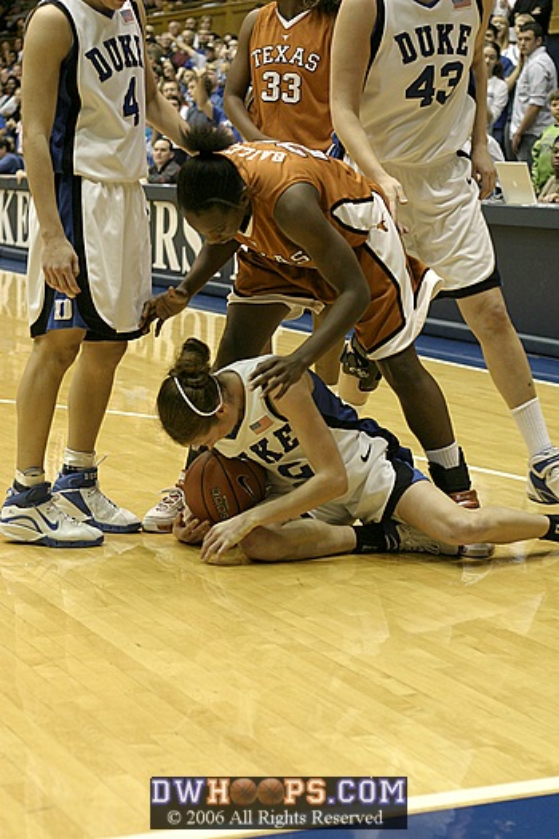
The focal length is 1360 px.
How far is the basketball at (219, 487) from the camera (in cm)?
402.7
